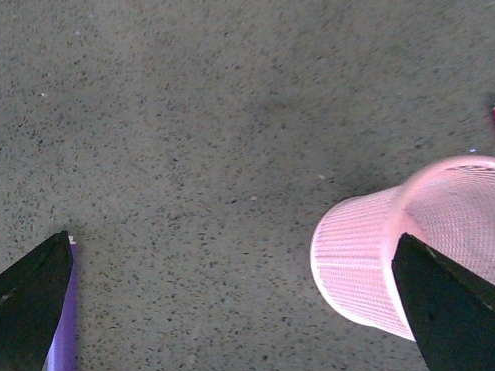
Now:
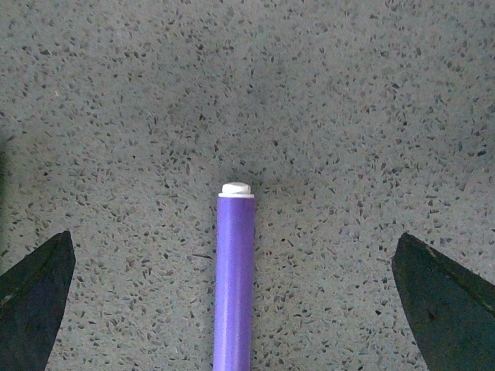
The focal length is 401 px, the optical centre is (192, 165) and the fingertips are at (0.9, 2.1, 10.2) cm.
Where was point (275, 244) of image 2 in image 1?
[95, 276]
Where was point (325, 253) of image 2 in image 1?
[130, 280]
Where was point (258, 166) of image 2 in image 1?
[81, 221]
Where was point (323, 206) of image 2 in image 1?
[128, 246]
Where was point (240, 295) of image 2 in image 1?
[65, 315]
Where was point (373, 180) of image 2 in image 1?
[162, 225]
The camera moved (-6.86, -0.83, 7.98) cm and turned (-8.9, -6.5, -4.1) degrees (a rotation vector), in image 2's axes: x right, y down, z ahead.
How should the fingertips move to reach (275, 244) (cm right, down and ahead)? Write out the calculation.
In image 1: (95, 276)
Lens distortion: small
With the camera's turn undone = (95, 276) rotated by (8.9, 6.5, 4.1) degrees = (139, 204)
Parallax in x = 139 - 275 = -136 px
Pixels from centre = 139 - 192 = -53 px
Depth = (focal length * move right - pixels from centre * move ahead) / parallax = (401 * (-6.86) - (-53) * 7.98) / (-136) = (-2750.86 - (-422.94)) / (-136) = -2327.92 / (-136) = 17.1 cm
Right of the camera = (x - centre x) * depth / focal length = (275 - 192) * 17.1 / 401 = 3.5 cm
Down from the camera = (y - centre y) * depth / focal length = (244 - 165) * 17.1 / 401 = 3.4 cm
Offset = (right, down, depth) - fingertips = (3.5, 3.4, 17.1) - (0.9, 2.1, 10.2) = (2.6, 1.3, 6.9) cm
If I closed now, would that point be between the fingertips? no
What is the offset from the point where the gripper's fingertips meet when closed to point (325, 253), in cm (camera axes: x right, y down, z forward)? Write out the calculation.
In image 1: (130, 280)
Lens distortion: small
With the camera's turn undone = (130, 280) rotated by (8.9, 6.5, 4.1) degrees = (172, 211)
Parallax in x = 172 - 325 = -153 px
Pixels from centre = 172 - 192 = -20 px
Depth = (focal length * move right - pixels from centre * move ahead) / parallax = (401 * (-6.86) - (-20) * 7.98) / (-153) = (-2750.86 - (-159.6)) / (-153) = -2591.26 / (-153) = 16.9 cm
Right of the camera = (x - centre x) * depth / focal length = (325 - 192) * 16.9 / 401 = 5.6 cm
Down from the camera = (y - centre y) * depth / focal length = (253 - 165) * 16.9 / 401 = 3.7 cm
Offset = (right, down, depth) - fingertips = (5.6, 3.7, 16.9) - (0.9, 2.1, 10.2) = (4.7, 1.6, 6.7) cm
If I closed now, would that point be between the fingertips? no
